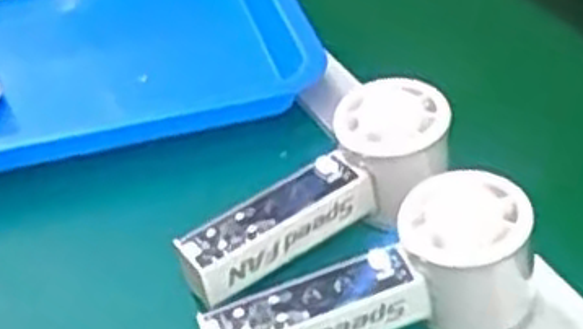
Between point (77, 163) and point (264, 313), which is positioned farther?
point (77, 163)

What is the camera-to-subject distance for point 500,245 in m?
0.433

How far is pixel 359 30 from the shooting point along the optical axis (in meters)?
1.065

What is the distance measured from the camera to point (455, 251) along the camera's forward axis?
43.6cm

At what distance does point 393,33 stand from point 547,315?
547 mm

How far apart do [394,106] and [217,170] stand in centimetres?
13.4

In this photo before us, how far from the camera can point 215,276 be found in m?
0.487

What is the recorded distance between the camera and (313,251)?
52.1 centimetres

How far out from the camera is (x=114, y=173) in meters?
0.612

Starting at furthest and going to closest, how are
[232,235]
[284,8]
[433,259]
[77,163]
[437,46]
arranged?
[437,46] > [284,8] > [77,163] > [232,235] > [433,259]

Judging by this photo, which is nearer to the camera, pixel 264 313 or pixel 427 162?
pixel 264 313

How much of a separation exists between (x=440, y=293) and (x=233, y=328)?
0.297 ft

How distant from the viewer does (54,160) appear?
24.16 inches

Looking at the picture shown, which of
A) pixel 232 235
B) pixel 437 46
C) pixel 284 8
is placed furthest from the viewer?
pixel 437 46

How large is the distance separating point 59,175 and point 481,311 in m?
0.274

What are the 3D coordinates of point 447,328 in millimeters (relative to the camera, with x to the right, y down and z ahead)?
(70, 73, 470)

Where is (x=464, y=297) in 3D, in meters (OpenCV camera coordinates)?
(0.075, 0.057, 0.454)

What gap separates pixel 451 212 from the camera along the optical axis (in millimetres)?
451

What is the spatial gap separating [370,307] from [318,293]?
0.076 feet

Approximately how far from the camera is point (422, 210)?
45.6 centimetres

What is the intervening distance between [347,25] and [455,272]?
0.676 metres

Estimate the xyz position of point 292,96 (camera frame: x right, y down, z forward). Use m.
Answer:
(0.001, -0.041, 0.634)

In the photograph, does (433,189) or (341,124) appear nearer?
(433,189)
